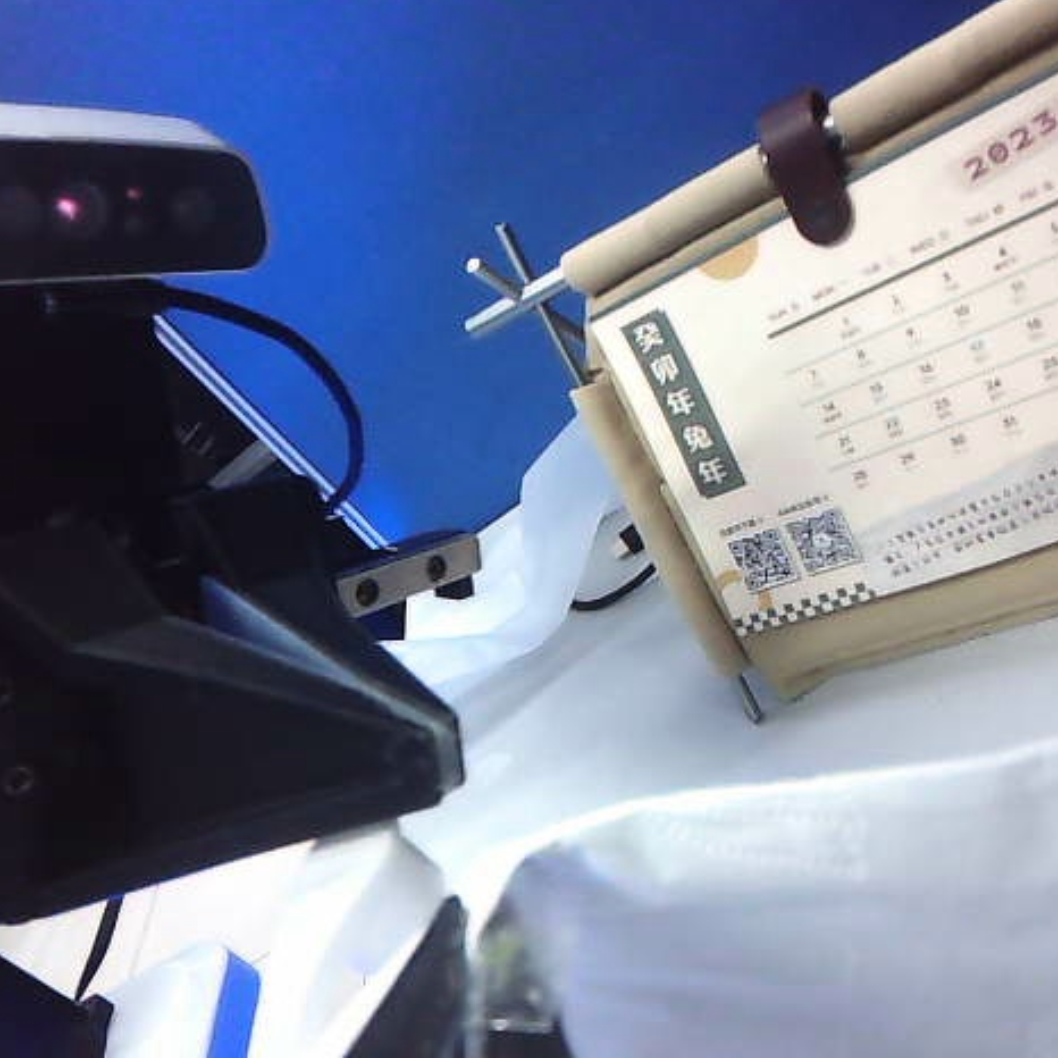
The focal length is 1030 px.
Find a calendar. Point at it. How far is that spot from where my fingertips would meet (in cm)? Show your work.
Where the fingertips would meet: at (477, 911), depth ≈ 9.6 cm
Calendar: at (1022, 364), depth ≈ 26.9 cm
Forward = object depth − fingertip depth = 26.9 − 9.6 = 17.3 cm
Right of the fingertips ≈ 12.5 cm
Down from the fingertips ≈ -7.5 cm
Distance = √(forward² + right² + down²) = √(17.3² + 12.5² + (-7.5)²) = 22.6 cm
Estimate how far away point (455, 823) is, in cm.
40.9
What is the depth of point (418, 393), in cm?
52.9
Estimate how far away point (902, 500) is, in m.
0.296
